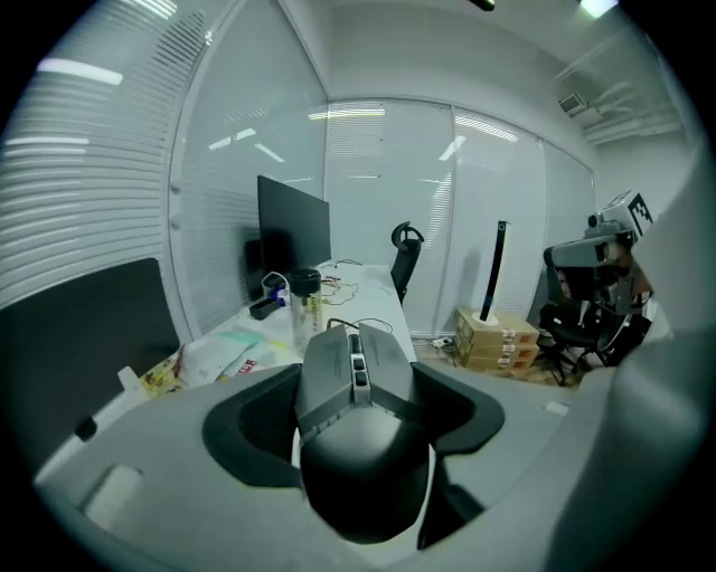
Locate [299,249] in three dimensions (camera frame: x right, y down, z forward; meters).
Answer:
(-0.258, -0.147, 0.712)

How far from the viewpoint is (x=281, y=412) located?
6.6 centimetres

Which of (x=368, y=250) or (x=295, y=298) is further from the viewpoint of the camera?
(x=368, y=250)

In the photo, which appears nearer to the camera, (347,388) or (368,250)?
(347,388)

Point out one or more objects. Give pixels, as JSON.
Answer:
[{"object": "dark grey wired computer mouse", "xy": [361, 437]}]

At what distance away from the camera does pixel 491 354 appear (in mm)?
1130

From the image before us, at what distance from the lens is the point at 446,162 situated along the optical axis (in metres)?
1.247

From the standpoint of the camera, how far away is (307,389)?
7.5 centimetres

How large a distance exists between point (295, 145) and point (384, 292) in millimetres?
1042

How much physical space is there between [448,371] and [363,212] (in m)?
1.552

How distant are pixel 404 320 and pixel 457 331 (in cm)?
132.6

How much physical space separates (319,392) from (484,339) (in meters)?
1.526

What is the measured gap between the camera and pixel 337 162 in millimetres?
1365

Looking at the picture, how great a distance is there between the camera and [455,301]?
1.578 metres

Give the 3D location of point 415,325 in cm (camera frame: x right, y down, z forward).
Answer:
(61.1, 45.4, 170.4)

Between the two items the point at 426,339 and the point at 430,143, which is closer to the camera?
the point at 430,143

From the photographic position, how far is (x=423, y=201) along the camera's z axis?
1.376m

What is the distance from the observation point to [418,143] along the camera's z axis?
1.233 meters
